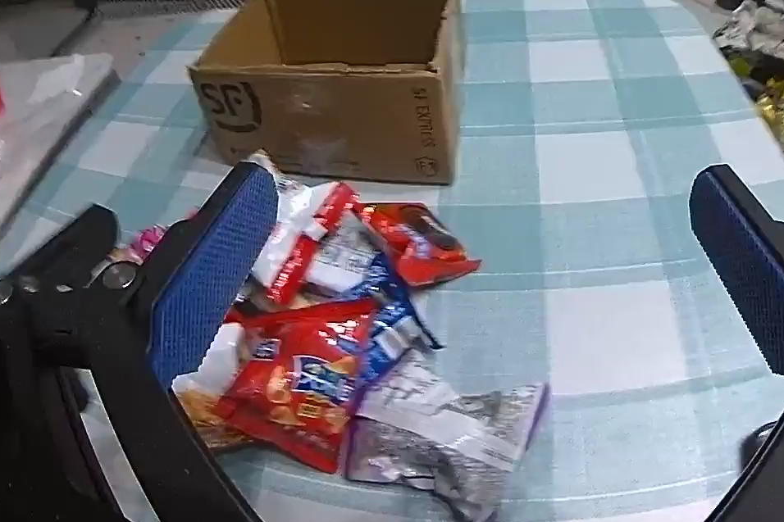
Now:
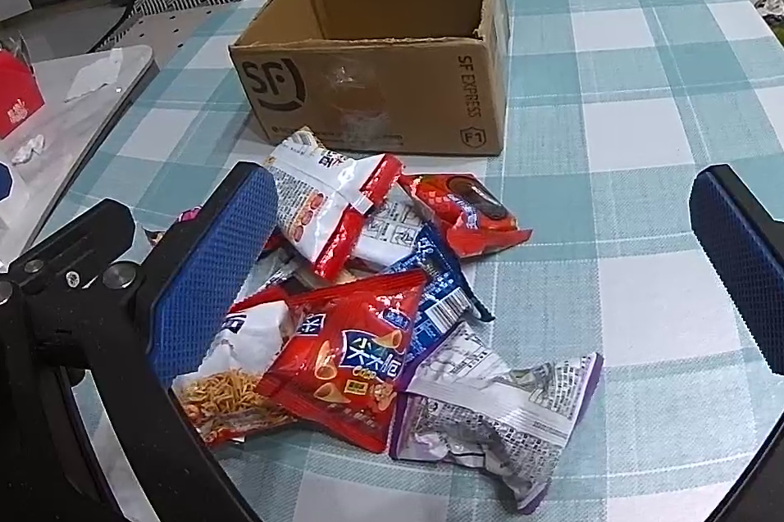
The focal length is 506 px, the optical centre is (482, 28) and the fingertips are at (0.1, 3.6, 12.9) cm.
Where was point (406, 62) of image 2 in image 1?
[362, 91]
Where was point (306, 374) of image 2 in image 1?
[261, 397]
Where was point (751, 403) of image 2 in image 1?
[698, 432]
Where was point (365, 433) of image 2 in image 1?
[319, 455]
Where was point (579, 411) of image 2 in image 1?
[527, 438]
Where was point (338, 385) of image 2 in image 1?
[292, 409]
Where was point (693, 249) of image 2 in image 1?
[643, 281]
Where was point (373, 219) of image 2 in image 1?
[326, 245]
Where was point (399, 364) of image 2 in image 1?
[351, 389]
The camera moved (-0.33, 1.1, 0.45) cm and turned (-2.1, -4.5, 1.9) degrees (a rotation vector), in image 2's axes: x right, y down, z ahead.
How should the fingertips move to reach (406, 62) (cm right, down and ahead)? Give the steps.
Match in image 1: (362, 91)
Lens distortion: too large to triangulate
Estimated depth ≈ 37.8 cm
Right of the camera = (x − centre x) × depth / focal length = (406 − 482) × 37.8 / 506 = -5.7 cm
Down from the camera = (y − centre y) × depth / focal length = (62 − 28) × 37.8 / 506 = 2.5 cm
Offset = (right, down, depth) − fingertips = (-5.7, 2.5, 37.8) − (0.1, 3.6, 12.9) = (-5.8, -1.1, 24.9) cm
If I closed now, would that point be between the fingertips? no
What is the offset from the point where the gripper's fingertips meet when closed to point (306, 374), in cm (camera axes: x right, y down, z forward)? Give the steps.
Match in image 1: (261, 397)
Lens distortion: too large to triangulate
Estimated depth ≈ 19.4 cm
Right of the camera ≈ -8.7 cm
Down from the camera ≈ 17.0 cm
Offset = (right, down, depth) − fingertips = (-8.7, 17.0, 19.4) − (0.1, 3.6, 12.9) = (-8.8, 13.4, 6.5) cm
If I closed now, would that point be between the fingertips? no
